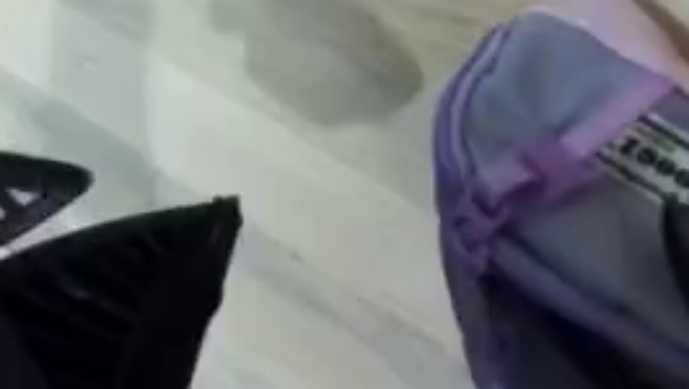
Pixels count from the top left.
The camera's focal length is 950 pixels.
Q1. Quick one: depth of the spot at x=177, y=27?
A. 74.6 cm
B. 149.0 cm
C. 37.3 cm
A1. C

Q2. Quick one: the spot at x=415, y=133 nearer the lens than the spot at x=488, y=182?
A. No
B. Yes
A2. A

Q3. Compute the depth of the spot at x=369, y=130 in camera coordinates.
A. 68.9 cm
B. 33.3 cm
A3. B

